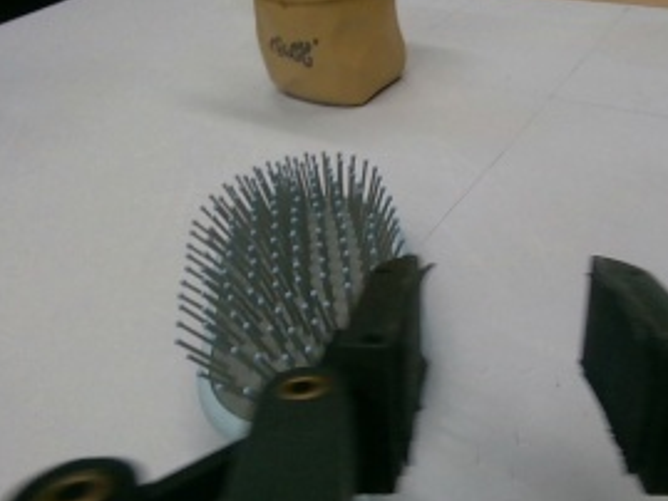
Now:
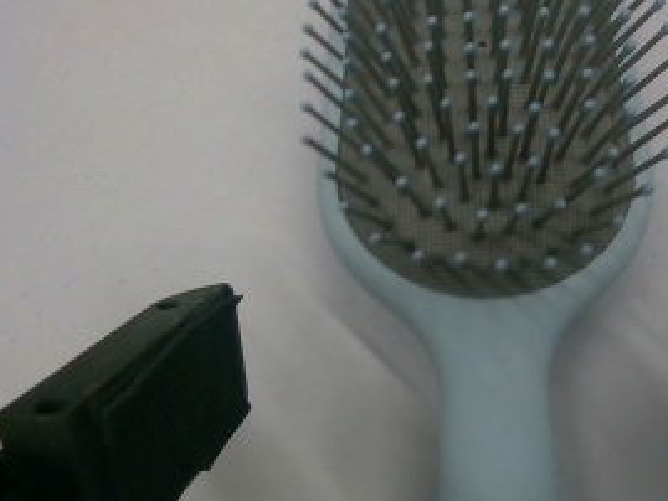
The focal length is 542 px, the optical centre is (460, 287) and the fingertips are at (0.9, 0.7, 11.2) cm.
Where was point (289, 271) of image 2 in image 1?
[182, 454]
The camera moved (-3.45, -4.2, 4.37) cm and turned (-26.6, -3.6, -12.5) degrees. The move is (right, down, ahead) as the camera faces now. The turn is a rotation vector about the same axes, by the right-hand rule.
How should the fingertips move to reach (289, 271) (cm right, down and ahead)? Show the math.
Match in image 1: (182, 454)
Lens distortion: small
Corrected for the turn = (182, 454) rotated by (26.6, 3.6, 12.5) degrees = (225, 139)
Disparity in y = 139 - 271 = -132 px
Pixels from centre = 139 - 287 = -148 px
Depth = (focal length * move down - pixels from centre * move ahead) / disparity = (542 * (-4.2) - (-148) * 4.37) / (-132) = (-2276.4 - (-646.76)) / (-132) = -1629.64 / (-132) = 12.3 cm
Right of the camera = (x - centre x) * depth / focal length = (289 - 460) * 12.3 / 542 = -3.9 cm
Down from the camera = (y - centre y) * depth / focal length = (271 - 287) * 12.3 / 542 = -0.4 cm
Offset = (right, down, depth) - fingertips = (-3.9, -0.4, 12.3) - (0.9, 0.7, 11.2) = (-4.8, -1.1, 1.1) cm
Between the fingers? maybe
